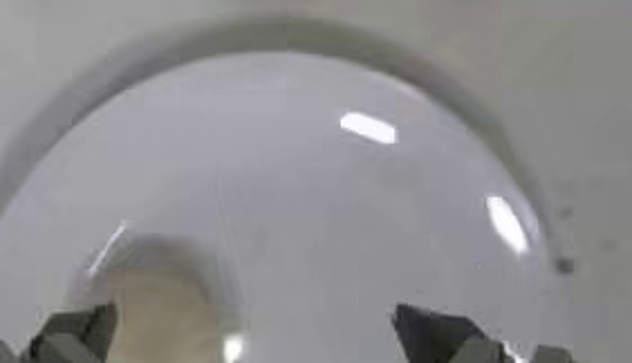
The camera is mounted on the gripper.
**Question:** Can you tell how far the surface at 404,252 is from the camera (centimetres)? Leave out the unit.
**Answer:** 41.1

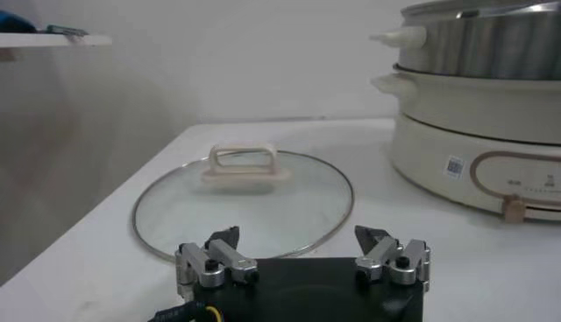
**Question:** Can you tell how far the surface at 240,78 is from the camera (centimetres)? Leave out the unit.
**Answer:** 68.6

